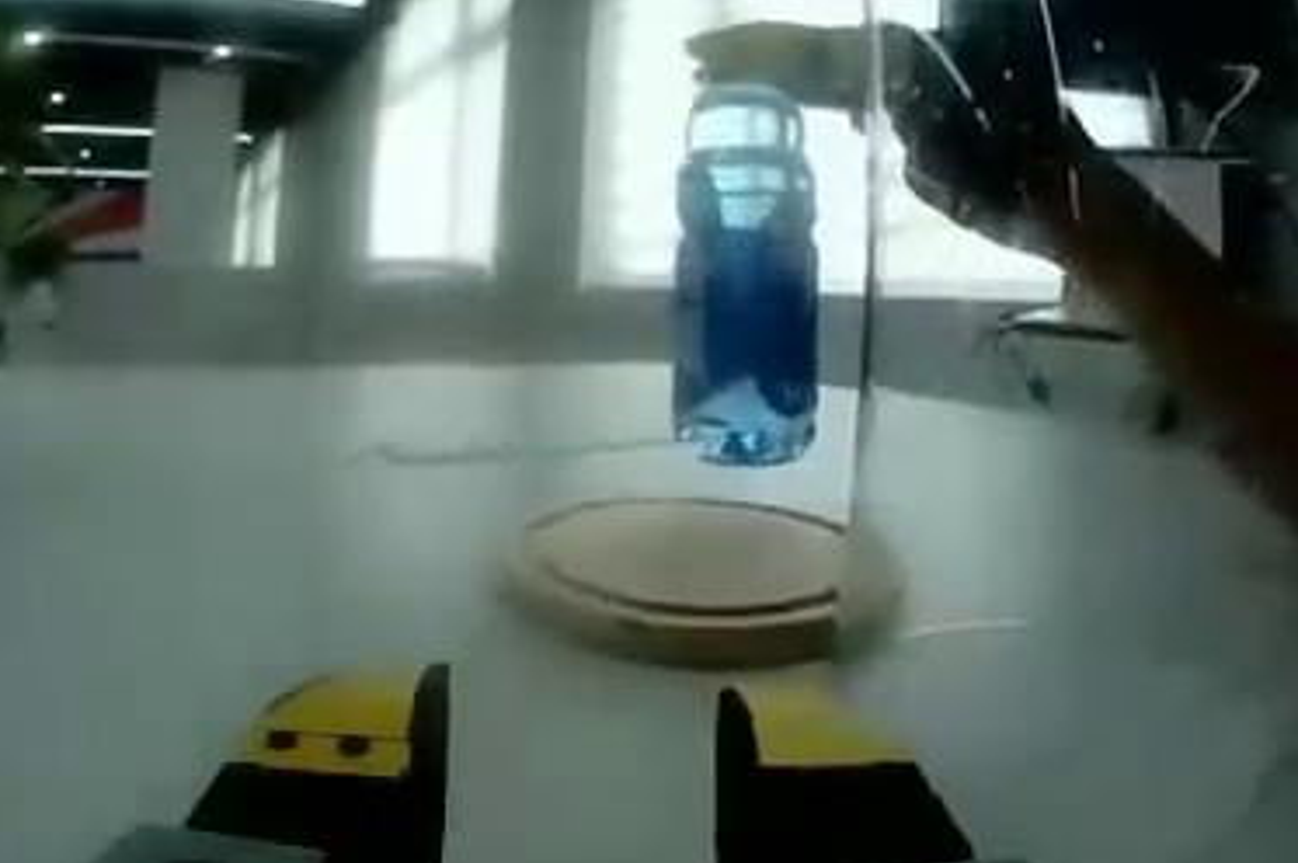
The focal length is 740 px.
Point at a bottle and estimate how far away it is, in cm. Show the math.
Pixel: (746, 266)
Edge pixels: (746, 85), (746, 464)
Size in the image = 464 − 85 = 379 px
Real size ≈ 17.3 cm
Depth = focal length × real size / size in the image = 740 × 17.3 / 379 = 33.8 cm
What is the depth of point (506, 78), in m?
3.118
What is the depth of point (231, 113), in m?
4.837
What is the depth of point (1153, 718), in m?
0.162
